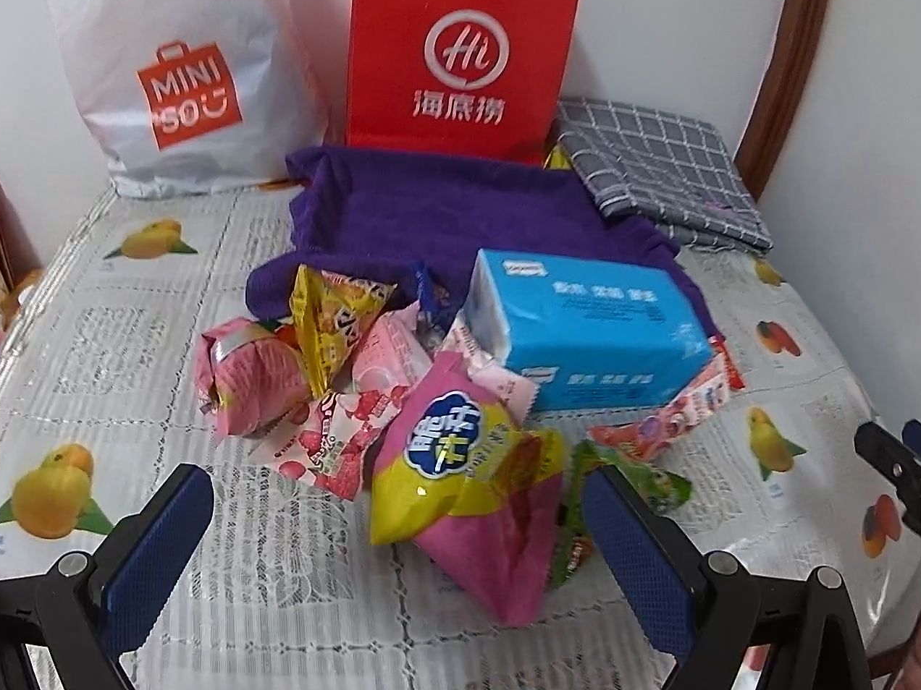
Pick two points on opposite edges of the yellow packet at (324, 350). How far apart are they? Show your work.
Physical size: about 7.3 cm
Edges: (311, 396), (346, 276)
Size in the image = sqrt((346 - 311)^2 + (396 - 276)^2) = 125 px
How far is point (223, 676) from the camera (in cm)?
14.1
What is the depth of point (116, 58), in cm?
28.8
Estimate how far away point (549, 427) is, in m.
0.258
